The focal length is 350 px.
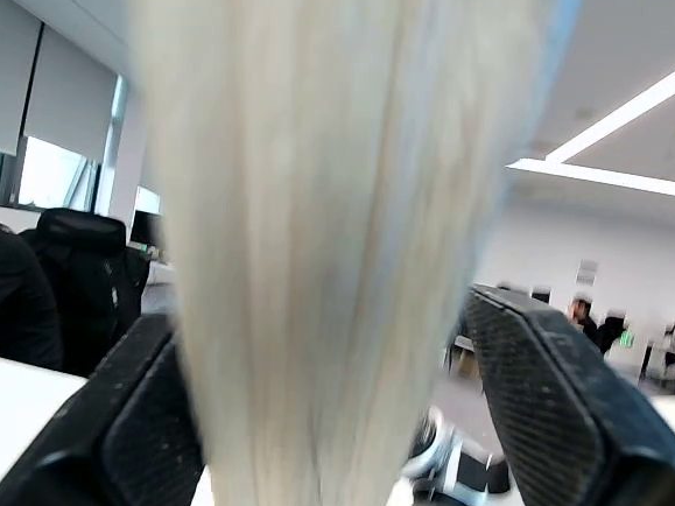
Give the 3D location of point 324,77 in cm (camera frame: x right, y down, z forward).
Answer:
(-0.2, -2.2, 4.6)

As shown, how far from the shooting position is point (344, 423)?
6.4 cm

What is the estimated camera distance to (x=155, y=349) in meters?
0.063

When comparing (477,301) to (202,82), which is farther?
(477,301)

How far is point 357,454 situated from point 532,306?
0.046 metres

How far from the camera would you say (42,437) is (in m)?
0.050

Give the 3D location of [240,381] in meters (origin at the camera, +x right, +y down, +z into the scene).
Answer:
(-0.016, 0.022, 0.059)

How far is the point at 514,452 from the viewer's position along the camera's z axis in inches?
2.72

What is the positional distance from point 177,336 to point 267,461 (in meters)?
0.029

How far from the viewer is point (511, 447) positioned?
7.0 centimetres

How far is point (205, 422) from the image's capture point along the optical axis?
0.064 metres

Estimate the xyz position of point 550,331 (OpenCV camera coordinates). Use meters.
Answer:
(0.038, 0.014, 0.062)

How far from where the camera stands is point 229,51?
46 mm

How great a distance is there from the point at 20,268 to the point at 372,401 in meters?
1.199

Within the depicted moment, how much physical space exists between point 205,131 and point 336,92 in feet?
0.059

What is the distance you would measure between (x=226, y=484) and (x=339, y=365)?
0.126 feet

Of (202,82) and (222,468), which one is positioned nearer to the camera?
(202,82)

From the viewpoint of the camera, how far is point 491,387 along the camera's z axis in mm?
77

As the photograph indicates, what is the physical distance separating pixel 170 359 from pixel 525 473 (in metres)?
0.069

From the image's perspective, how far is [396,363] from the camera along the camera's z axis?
63 millimetres

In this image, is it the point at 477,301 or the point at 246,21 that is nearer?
the point at 246,21
